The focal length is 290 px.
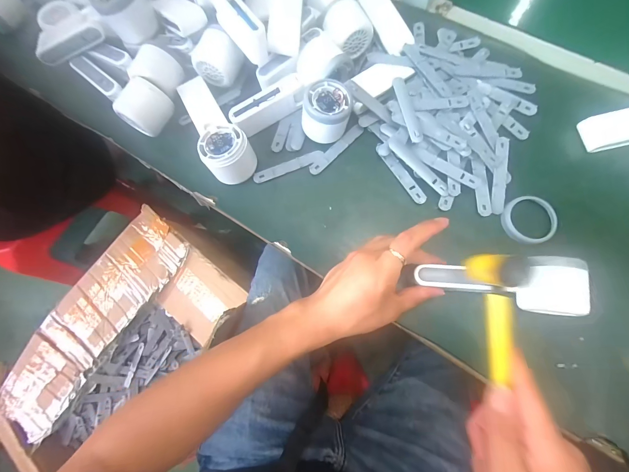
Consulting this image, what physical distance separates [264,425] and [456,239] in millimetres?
364

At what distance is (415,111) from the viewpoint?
35.9cm

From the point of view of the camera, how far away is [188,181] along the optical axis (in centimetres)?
38.8

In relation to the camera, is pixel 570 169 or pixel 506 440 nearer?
pixel 506 440

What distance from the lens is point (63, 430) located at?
0.557 metres

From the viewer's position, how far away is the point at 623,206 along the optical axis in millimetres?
348

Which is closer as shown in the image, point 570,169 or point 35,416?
point 570,169

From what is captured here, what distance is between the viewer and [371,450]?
441mm

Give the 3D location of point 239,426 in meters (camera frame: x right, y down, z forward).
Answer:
(-0.107, 0.272, 0.415)

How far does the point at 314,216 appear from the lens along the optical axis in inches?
14.30

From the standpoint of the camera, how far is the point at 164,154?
395 mm

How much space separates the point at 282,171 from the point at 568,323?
0.371m

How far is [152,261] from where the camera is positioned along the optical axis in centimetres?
59.9

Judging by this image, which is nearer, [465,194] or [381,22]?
[465,194]

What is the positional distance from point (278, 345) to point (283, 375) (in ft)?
0.628

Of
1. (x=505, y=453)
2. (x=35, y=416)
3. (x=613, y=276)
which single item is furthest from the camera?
(x=35, y=416)

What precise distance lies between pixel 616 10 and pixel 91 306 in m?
1.614

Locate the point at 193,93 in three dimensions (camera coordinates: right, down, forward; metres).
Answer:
(-0.164, -0.193, 0.393)

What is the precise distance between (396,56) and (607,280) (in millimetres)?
370

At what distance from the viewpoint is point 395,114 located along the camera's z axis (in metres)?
0.364

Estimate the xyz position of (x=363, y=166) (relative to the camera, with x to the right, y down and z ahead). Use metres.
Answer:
(0.062, -0.089, 0.371)

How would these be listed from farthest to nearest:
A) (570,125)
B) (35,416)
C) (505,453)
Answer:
(35,416) > (570,125) > (505,453)

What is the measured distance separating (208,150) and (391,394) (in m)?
0.493
